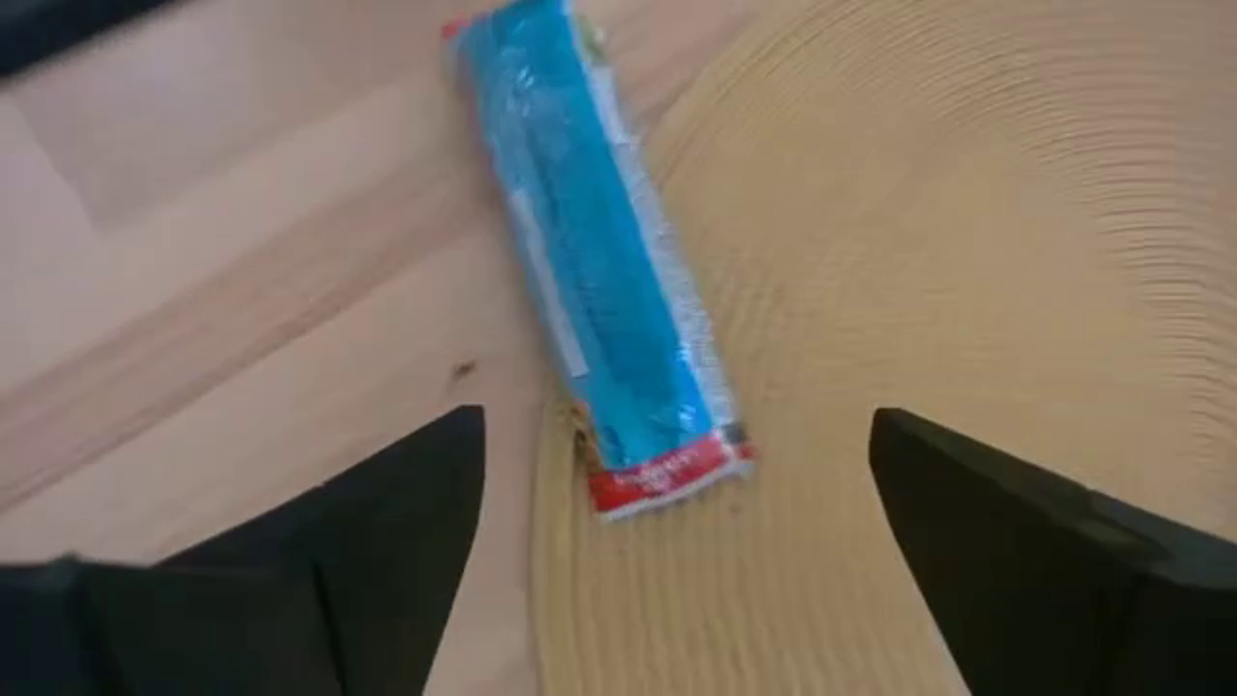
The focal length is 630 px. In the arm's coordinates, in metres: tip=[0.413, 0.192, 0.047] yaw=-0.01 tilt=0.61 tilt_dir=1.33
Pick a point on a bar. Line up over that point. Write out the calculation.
Bar: pixel (602, 368)
Where the gripper would land: (636, 460)
Error right in the image ≈ -0.009 m
Error up in the image ≈ 0.021 m
Image right, in the arm's axes = (cos(yaw), sin(yaw)) = (cos(-0.01), sin(-0.01)) = (1.000, -0.010)
Image up, in the arm's axes = (-sin(yaw), cos(yaw)) = (0.010, 1.000)
Move = error right × image right + error up × image up = -0.009 × (1.000, -0.010) + 0.021 × (0.010, 1.000) = (-0.009, 0.021) m
Goal = tip + move = (0.413, 0.192) + (-0.009, 0.021) = (0.404, 0.213) m
Length of the move = √((-0.009)² + 0.021²) = 0.023 m
Lined up before the move (within 0.02 m)? 0.023 ≥ 0.02, so no
